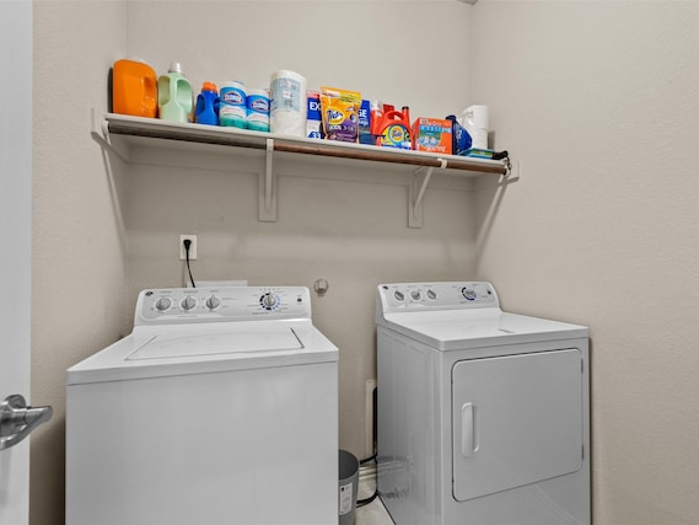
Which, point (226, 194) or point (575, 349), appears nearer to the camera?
point (575, 349)

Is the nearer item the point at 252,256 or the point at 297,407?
the point at 297,407

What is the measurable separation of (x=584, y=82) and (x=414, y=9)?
3.76 ft

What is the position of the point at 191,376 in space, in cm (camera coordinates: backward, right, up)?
(-97, -42, -31)

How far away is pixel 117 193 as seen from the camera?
4.94 feet

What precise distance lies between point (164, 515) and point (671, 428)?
156 centimetres

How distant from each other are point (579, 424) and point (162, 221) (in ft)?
6.49

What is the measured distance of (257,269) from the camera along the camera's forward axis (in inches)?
70.5

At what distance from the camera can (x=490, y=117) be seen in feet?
6.50

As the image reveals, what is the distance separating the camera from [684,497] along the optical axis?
1082 mm

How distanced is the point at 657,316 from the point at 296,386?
4.02 ft

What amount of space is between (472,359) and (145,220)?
5.01ft

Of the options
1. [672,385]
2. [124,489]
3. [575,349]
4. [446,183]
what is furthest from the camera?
[446,183]

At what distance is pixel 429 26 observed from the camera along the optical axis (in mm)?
2092

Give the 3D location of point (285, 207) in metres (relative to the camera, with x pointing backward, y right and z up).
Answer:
(-1.83, -0.32, 0.28)

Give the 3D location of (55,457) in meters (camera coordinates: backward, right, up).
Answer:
(-1.12, -0.89, -0.59)

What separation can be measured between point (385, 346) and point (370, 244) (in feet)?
1.86

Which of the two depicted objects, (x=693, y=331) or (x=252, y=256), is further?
(x=252, y=256)

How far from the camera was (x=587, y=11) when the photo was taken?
1.40 meters

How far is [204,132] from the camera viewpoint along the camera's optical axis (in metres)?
1.44

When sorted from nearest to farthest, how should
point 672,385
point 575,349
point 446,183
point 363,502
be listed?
point 672,385, point 575,349, point 363,502, point 446,183

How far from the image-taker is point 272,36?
182cm

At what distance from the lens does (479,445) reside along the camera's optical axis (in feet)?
4.00
